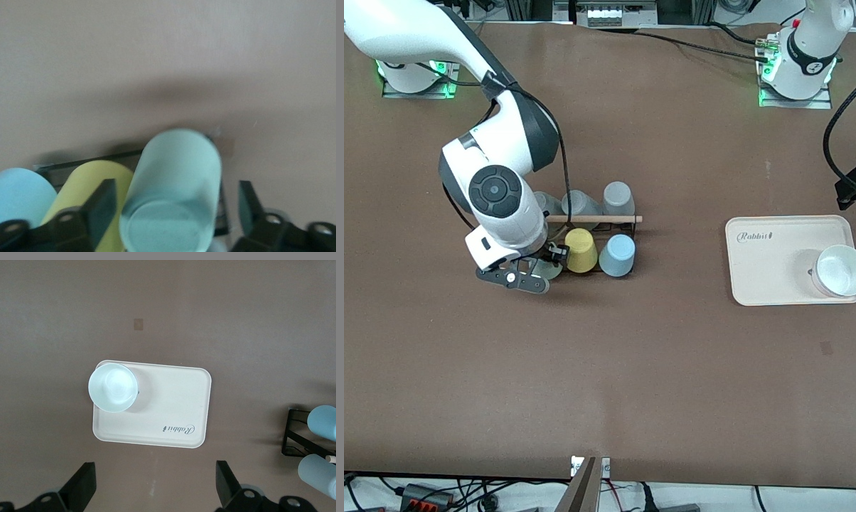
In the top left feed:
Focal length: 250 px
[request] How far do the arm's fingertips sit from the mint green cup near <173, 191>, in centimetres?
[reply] ~1.4 cm.
